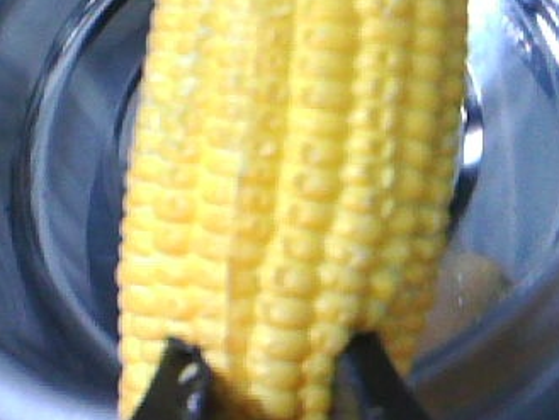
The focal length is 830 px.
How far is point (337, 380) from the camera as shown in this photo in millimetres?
97

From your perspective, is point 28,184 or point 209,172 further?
point 28,184

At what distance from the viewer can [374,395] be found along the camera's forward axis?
0.283 ft

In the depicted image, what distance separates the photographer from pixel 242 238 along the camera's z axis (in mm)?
94

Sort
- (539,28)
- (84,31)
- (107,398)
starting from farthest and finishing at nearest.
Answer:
1. (84,31)
2. (539,28)
3. (107,398)

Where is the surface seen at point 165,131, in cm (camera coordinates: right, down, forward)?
(-1.4, -0.9, 9.9)

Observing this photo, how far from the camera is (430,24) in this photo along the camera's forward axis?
0.322 feet

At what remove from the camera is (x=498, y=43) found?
0.948ft

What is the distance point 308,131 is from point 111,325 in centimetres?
20.7

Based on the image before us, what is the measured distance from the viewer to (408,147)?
9.7 centimetres

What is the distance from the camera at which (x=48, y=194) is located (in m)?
0.29

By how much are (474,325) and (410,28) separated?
0.10m

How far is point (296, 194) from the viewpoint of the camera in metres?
0.09

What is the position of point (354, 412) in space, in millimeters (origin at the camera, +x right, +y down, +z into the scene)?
(8, 21, 89)

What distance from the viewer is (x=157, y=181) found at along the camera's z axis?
0.324ft

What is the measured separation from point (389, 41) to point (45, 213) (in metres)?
0.22

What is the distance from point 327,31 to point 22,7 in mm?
214

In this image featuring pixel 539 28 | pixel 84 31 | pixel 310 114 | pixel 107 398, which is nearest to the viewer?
pixel 310 114

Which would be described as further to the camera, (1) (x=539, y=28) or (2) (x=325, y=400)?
(1) (x=539, y=28)

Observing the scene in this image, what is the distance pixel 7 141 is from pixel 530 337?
18.7cm

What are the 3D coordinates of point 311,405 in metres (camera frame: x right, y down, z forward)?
(0.004, 0.022, 0.096)

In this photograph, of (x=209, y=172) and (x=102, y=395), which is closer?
(x=209, y=172)
